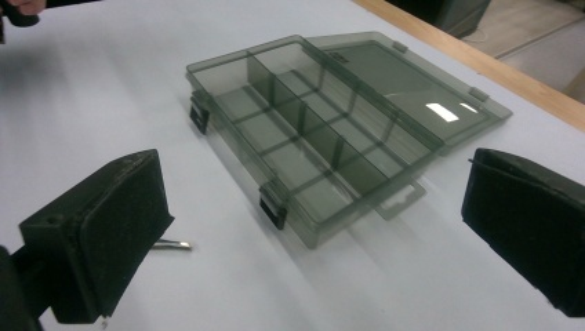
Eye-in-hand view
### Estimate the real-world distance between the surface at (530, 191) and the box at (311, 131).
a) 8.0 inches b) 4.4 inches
a

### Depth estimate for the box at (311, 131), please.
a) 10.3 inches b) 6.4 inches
a

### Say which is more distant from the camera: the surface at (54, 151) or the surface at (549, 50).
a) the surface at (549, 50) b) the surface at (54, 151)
a

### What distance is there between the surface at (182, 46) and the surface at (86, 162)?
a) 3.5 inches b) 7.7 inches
b

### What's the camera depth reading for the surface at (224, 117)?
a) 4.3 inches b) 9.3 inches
b

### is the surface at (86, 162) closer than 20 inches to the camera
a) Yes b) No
a

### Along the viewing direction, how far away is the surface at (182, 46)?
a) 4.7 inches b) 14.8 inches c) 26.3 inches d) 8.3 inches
b

